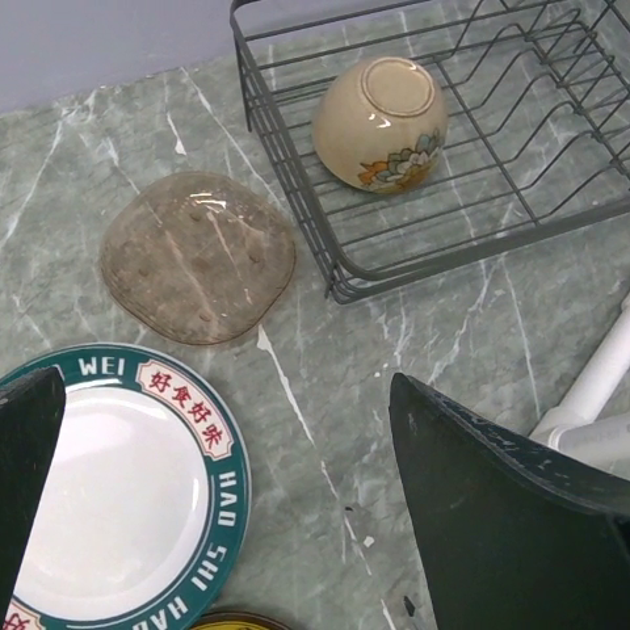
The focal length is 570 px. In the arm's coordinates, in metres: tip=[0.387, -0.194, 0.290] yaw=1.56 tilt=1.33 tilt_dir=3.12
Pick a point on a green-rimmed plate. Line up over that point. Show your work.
Green-rimmed plate: pixel (143, 512)
Where the gripper would land: (210, 505)
Gap right in the picture ≈ -0.044 m
Gap up in the picture ≈ -0.004 m
Picture right, in the arm's axes = (cos(yaw), sin(yaw)) = (cos(1.56), sin(1.56)) = (0.011, 1.000)
Picture up, in the arm's axes = (-sin(yaw), cos(yaw)) = (-1.000, 0.011)
Move = gap right × picture right + gap up × picture up = -0.044 × (0.011, 1.000) + (-0.004) × (-1.000, 0.011) = (0.004, -0.044) m
Target = tip + move = (0.387, -0.194) + (0.004, -0.044) = (0.391, -0.238) m
Length of the move = √(0.004² + (-0.044)²) = 0.044 m
Lined up before moving (within 0.02 m)? 0.044 ≥ 0.02, so no
